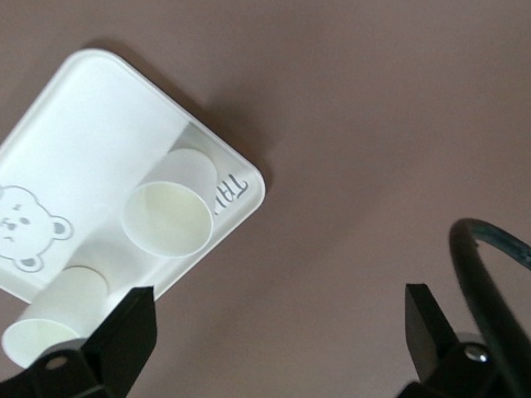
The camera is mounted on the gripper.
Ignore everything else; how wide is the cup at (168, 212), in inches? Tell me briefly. roughly 2.7 inches
